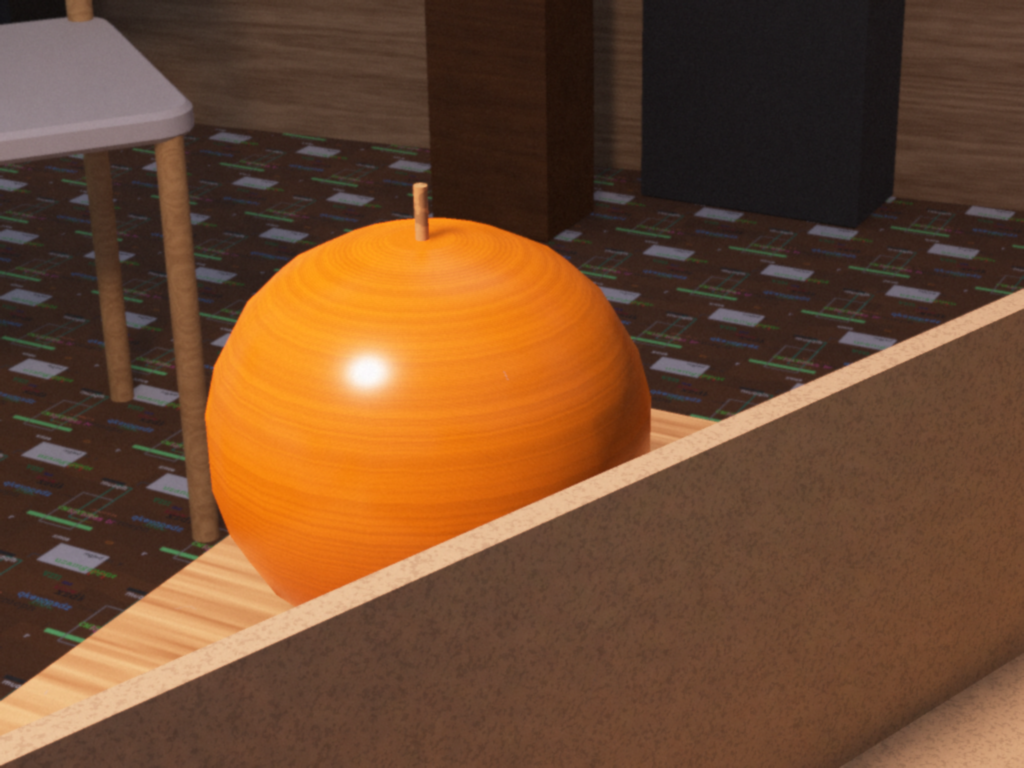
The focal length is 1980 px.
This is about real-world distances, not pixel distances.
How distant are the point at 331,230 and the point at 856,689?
8.532 feet

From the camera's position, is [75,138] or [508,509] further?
[75,138]

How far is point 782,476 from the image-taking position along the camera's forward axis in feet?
0.983

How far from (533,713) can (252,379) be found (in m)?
0.099

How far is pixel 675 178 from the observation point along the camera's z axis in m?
2.968

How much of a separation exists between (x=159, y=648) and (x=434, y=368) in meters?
0.088

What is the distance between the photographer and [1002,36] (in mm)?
2829

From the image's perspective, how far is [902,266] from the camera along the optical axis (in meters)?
2.721

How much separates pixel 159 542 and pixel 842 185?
1238 millimetres

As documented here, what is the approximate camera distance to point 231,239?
287.1 cm

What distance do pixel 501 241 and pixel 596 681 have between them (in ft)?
0.346

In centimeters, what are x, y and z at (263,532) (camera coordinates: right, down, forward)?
(-4.4, 2.6, 35.0)

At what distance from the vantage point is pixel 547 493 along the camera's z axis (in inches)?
13.43

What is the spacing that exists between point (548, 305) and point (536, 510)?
86mm

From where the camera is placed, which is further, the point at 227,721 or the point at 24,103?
the point at 24,103

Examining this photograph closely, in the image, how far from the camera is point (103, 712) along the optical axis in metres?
0.227

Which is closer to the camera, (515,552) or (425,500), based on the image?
(515,552)

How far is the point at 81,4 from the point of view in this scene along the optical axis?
216.7cm

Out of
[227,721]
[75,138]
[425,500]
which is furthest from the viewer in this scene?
[75,138]

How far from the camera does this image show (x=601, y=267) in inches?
107.86

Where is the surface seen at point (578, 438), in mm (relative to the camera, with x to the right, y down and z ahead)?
(12, 9, 344)

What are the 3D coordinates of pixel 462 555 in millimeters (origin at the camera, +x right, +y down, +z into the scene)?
(-6, 22, 258)

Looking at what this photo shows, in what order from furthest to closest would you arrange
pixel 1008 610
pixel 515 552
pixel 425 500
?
pixel 1008 610, pixel 425 500, pixel 515 552
